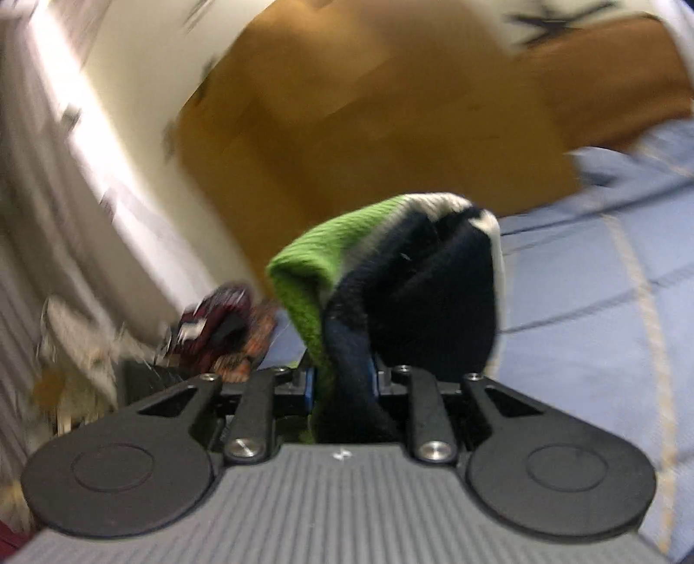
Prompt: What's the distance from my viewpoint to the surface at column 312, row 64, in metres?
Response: It's roughly 0.446 m from the lens.

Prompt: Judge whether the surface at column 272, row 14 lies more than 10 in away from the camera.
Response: yes

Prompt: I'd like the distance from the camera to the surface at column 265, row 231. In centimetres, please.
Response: Looks like 67.7 cm.

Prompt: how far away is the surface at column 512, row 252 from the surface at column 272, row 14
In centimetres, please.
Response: ~57.2 cm

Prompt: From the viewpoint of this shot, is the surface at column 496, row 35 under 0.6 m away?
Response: yes

